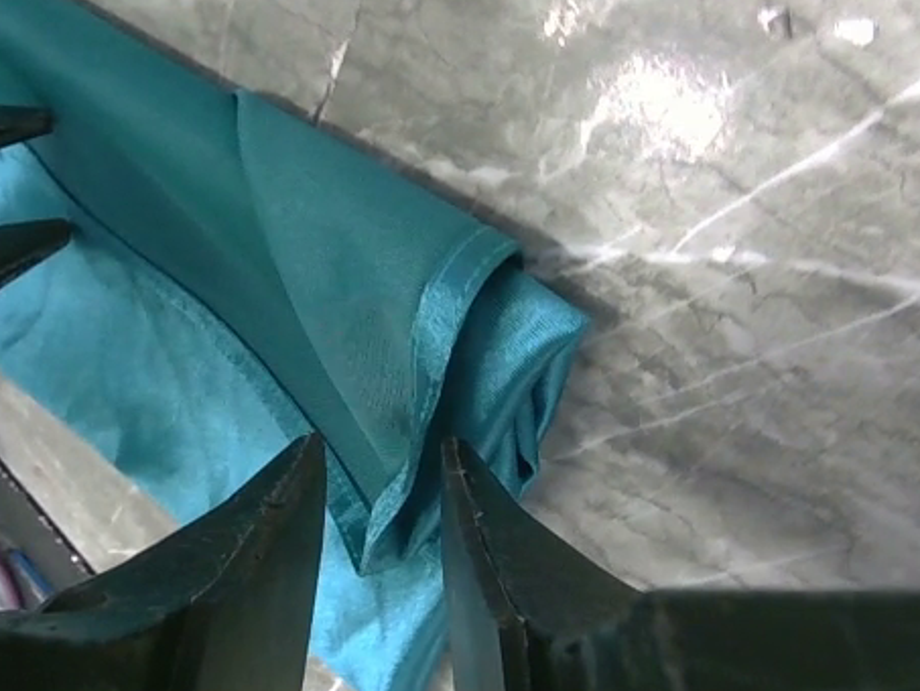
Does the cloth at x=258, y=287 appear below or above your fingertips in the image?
above

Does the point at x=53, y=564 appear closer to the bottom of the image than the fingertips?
yes

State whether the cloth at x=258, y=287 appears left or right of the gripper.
left

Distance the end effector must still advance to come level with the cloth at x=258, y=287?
62 millimeters

